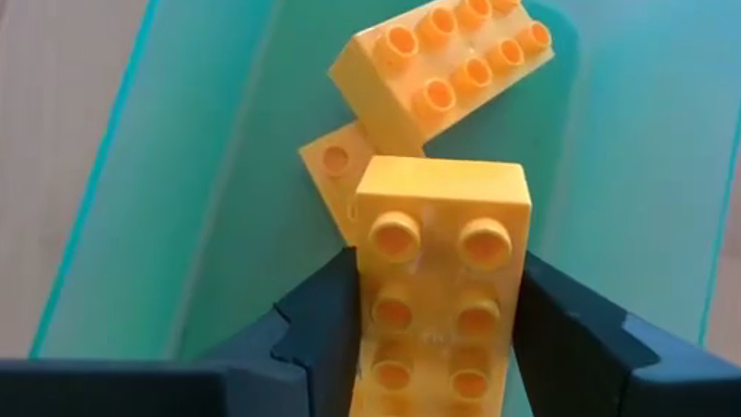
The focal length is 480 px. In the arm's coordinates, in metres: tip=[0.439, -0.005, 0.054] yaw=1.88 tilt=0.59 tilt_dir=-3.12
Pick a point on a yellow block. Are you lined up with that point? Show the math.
Yellow block: at (440, 297)
Where the gripper would land: (437, 274)
Error right in the picture ≈ -0.004 m
Error up in the picture ≈ -0.005 m
Picture right, in the arm's axes = (cos(yaw), sin(yaw)) = (cos(1.88), sin(1.88)) = (-0.304, 0.953)
Picture up, in the arm's axes = (-sin(yaw), cos(yaw)) = (-0.953, -0.304)
Move = error right × picture right + error up × picture up = -0.004 × (-0.304, 0.953) + (-0.005) × (-0.953, -0.304) = (0.006, -0.002) m
Target = tip + move = (0.439, -0.005) + (0.006, -0.002) = (0.445, -0.007) m
Distance to move = √(0.006² + (-0.002)²) = 0.006 m
Lined up (within 0.02 m)? 0.006 < 0.02, so yes
